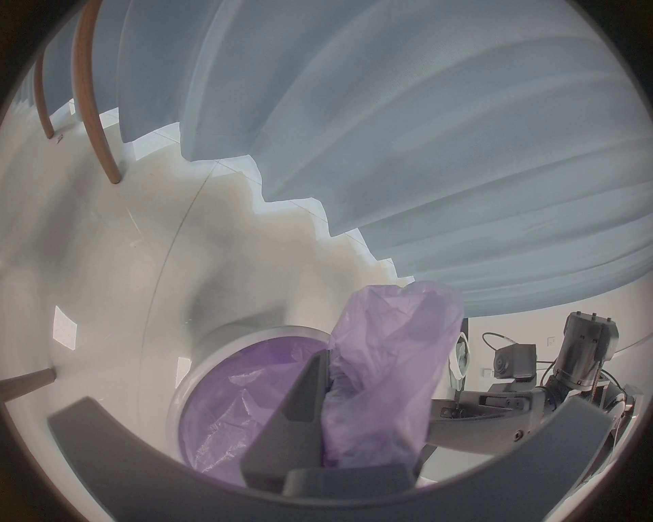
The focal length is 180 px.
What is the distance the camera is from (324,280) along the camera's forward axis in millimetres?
518

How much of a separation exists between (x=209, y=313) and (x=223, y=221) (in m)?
0.200

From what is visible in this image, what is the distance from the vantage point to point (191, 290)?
0.951 ft

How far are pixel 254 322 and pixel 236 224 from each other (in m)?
0.225

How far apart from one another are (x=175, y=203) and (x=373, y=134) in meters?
0.405

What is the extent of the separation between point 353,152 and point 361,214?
141 millimetres

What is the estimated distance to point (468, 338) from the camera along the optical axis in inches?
57.83

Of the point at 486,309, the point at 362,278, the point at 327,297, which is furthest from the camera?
the point at 486,309

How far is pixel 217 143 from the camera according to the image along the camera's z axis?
272 millimetres

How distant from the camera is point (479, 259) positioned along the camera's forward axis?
464mm

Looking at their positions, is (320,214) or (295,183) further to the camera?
(320,214)

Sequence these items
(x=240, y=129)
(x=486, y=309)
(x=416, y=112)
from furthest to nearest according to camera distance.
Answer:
(x=486, y=309) > (x=240, y=129) > (x=416, y=112)

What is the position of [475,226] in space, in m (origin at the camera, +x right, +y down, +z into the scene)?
(0.378, -0.091, 0.360)

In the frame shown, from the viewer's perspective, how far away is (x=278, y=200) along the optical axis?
40.8cm

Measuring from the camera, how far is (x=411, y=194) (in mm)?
306

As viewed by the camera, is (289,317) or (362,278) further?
(362,278)

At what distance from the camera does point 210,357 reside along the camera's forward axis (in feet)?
0.385

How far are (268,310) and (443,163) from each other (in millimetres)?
464

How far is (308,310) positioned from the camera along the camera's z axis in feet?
1.519

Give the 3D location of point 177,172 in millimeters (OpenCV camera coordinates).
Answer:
(-333, -201, 292)

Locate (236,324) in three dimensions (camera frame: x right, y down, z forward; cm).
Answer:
(-19.0, 13.2, 33.5)

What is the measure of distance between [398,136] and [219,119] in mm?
306

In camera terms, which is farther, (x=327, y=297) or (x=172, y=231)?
(x=327, y=297)
